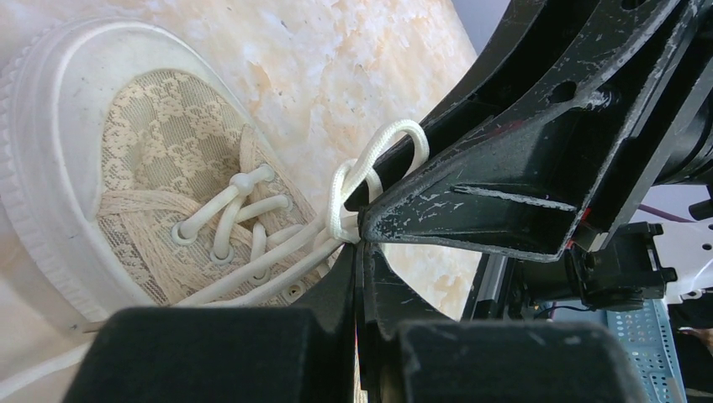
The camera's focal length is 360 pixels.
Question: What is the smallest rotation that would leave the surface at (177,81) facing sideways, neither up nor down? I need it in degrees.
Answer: around 66°

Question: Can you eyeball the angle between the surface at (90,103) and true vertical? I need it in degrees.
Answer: around 76°

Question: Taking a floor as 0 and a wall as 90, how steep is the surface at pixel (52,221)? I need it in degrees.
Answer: around 72°

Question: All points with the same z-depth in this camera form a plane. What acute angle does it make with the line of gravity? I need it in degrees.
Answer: around 41°

